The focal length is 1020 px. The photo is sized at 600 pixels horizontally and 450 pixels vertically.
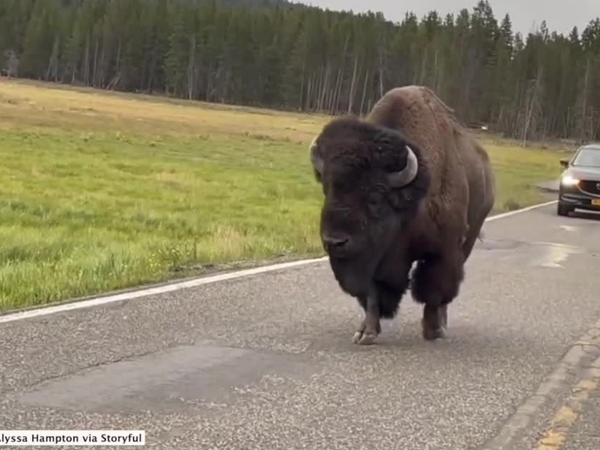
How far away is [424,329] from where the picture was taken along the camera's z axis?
8129 millimetres

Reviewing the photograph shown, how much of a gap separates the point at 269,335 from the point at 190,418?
7.88ft

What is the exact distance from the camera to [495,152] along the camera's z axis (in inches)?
2839

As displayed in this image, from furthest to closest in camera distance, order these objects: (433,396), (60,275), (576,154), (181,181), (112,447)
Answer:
(181,181)
(576,154)
(60,275)
(433,396)
(112,447)

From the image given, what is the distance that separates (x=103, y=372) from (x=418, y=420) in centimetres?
210

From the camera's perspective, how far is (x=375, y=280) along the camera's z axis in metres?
7.56

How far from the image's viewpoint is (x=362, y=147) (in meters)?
7.06

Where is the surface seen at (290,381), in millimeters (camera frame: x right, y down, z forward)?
(-58, 996, 6519)

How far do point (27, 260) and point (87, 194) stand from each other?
11.2 meters

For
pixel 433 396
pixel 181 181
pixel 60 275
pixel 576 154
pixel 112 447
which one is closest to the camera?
pixel 112 447

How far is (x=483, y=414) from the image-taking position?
5885 millimetres

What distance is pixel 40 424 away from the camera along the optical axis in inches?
209

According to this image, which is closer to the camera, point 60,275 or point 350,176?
point 350,176

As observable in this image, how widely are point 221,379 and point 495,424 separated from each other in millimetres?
1795

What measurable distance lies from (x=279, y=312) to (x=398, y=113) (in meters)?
2.17

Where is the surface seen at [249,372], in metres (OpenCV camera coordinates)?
(-0.33, 0.97, 6.73)

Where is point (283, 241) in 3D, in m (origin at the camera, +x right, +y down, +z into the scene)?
(-0.25, 0.25, 15.73)

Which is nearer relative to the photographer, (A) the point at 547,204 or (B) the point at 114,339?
(B) the point at 114,339

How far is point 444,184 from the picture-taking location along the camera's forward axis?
804cm

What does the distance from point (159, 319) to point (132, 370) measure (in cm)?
183

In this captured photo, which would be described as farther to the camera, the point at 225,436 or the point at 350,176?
the point at 350,176

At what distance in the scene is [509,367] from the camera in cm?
722

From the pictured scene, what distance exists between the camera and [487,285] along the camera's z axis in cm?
1148
